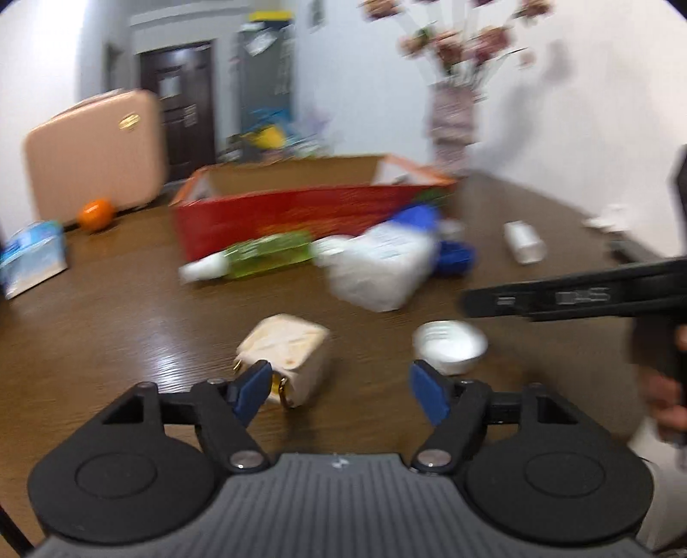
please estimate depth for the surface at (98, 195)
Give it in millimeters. 467 mm
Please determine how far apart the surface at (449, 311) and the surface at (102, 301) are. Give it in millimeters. 341 mm
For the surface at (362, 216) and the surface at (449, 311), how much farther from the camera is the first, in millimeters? 95 mm
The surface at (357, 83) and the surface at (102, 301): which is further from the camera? The surface at (357, 83)
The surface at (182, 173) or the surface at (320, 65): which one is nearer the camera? The surface at (320, 65)
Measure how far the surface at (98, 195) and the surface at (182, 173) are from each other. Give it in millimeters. 4459 mm
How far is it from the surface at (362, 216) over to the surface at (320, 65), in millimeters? 2272 mm
